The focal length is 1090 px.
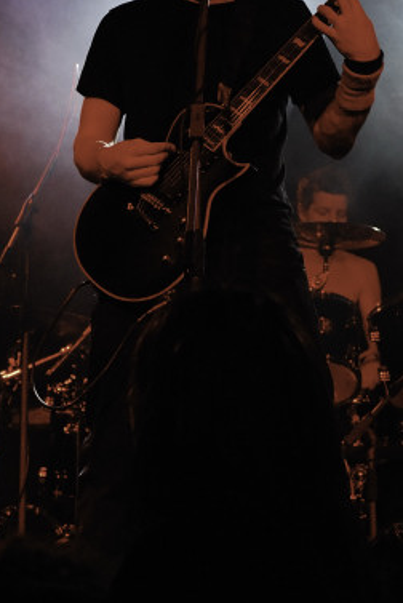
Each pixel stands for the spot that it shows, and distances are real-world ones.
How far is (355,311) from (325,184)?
119 cm

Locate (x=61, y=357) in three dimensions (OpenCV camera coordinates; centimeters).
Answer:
(-76, 30, 601)

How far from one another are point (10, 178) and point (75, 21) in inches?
46.5

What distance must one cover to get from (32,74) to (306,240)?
2.46 m

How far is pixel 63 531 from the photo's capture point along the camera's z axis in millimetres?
5405

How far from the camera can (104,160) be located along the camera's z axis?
10.5ft

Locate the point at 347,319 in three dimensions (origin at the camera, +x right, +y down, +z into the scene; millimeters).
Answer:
(823, 99, 6141)

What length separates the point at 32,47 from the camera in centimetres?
744

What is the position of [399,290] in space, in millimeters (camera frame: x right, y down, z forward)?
(1428, -80, 7867)

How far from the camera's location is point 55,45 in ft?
24.4

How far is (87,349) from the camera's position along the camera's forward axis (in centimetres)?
626

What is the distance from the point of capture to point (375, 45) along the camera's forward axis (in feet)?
9.99

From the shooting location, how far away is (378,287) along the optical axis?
6883 millimetres

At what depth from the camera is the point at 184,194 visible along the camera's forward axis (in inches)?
128

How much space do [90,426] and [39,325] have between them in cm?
360

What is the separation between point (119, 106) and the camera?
354cm

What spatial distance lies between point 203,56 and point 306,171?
486cm
